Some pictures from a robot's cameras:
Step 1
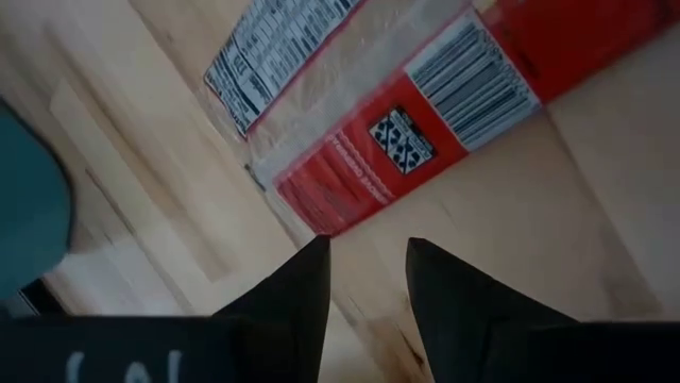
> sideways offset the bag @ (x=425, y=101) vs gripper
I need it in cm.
2.2 to the right
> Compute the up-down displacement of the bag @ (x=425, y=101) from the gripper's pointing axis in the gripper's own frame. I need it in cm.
4.4 up
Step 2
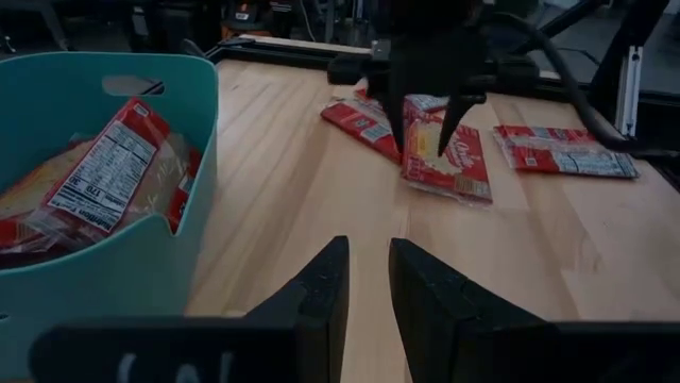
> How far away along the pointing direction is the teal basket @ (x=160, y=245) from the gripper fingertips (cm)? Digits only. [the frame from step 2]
7.1
